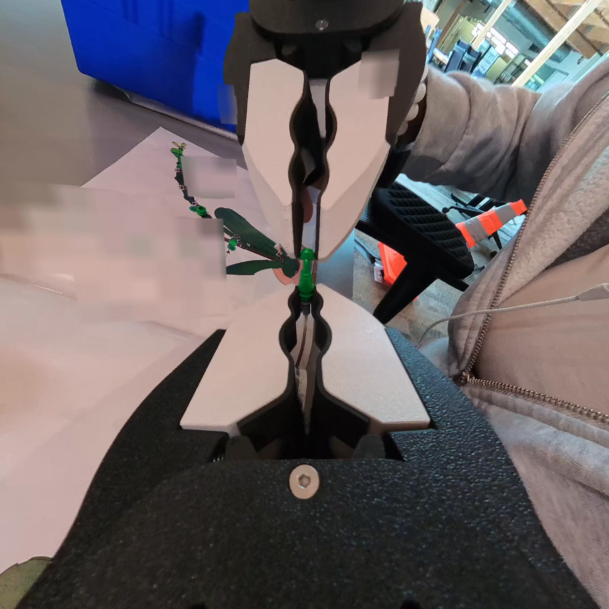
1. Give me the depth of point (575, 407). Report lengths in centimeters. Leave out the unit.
12.6
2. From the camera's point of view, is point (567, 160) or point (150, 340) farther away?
point (567, 160)
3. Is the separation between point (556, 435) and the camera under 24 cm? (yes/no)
yes
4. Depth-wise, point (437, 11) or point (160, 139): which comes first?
point (160, 139)
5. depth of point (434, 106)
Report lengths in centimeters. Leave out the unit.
20.9
